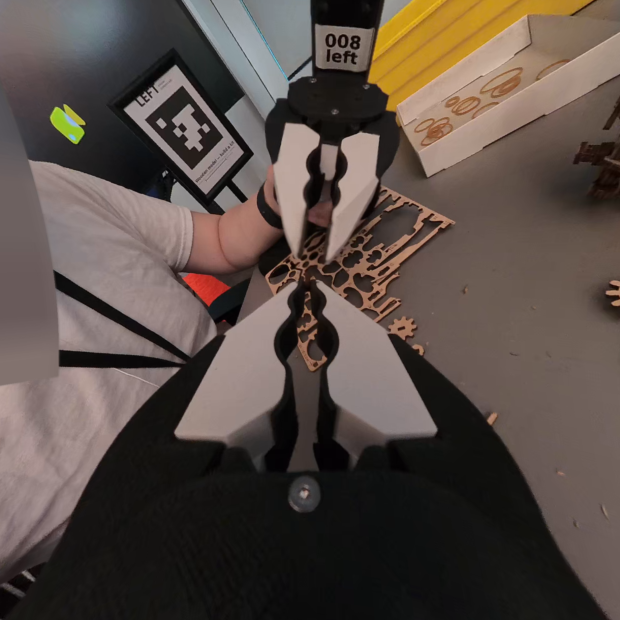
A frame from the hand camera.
(1) How far off is point (x=87, y=104) from point (x=110, y=137) in inches? Round it. Tell me briefly.
Solution: Straight-line distance, point (x=110, y=137) to point (x=87, y=104): 6 inches.
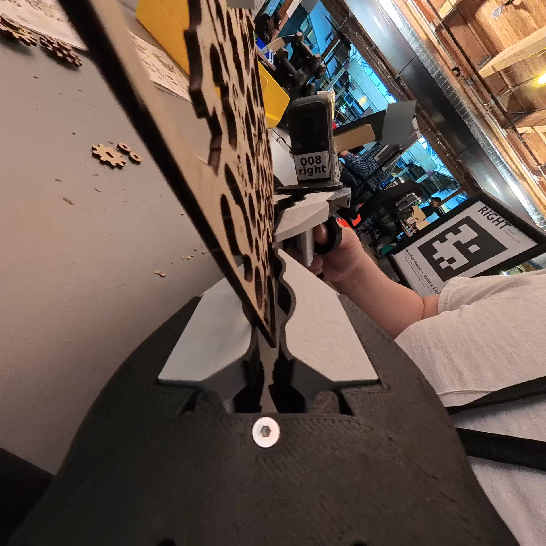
(2) How far off is point (x=374, y=156) from point (x=405, y=46) in inches? Round it. Tell me briefly.
Solution: Straight-line distance, point (x=405, y=46) to point (x=374, y=156): 195 inches.
